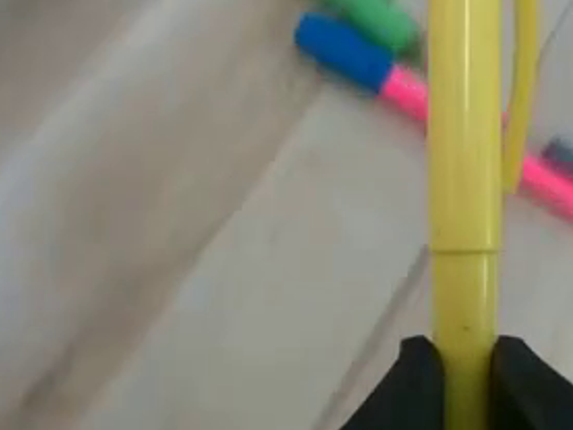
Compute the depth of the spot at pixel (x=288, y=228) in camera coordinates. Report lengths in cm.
~16.5 centimetres

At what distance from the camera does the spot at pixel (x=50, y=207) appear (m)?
~0.155 metres

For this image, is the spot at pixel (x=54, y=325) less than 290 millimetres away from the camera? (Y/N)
Y

